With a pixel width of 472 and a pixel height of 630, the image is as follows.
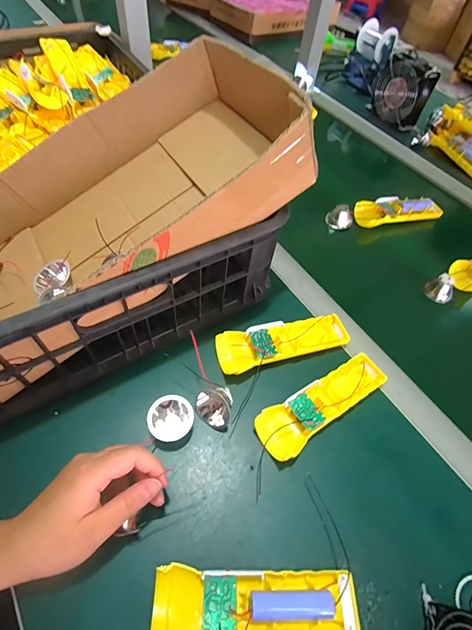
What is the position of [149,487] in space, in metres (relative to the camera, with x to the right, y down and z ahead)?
(-0.071, 0.141, 0.276)

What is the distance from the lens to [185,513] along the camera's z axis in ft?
1.041

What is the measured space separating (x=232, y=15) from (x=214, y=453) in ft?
3.929

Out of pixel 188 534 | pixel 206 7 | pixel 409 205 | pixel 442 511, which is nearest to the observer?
pixel 188 534

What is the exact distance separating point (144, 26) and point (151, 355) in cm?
57.2

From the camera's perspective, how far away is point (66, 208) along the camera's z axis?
1.440 ft

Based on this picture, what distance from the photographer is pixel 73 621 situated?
267 millimetres

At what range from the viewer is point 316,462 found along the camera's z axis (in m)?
0.354

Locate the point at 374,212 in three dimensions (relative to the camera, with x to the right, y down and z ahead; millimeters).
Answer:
(235, -173, 572)

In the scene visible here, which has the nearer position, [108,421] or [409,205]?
[108,421]

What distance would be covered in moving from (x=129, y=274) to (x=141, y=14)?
1.773 feet

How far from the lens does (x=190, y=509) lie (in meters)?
0.319

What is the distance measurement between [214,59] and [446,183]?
590 millimetres

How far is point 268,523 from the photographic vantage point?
12.53 inches

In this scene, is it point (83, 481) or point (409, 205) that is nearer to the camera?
point (83, 481)

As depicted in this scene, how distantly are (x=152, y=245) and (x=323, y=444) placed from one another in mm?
270

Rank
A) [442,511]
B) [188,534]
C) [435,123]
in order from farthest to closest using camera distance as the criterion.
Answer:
[435,123], [442,511], [188,534]

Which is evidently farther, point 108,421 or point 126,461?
point 108,421

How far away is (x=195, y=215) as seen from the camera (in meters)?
0.295

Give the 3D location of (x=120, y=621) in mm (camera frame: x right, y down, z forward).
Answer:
(-93, 245, 270)

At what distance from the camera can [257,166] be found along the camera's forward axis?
294 mm

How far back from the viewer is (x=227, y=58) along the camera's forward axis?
0.393 metres

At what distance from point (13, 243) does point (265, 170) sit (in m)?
0.337
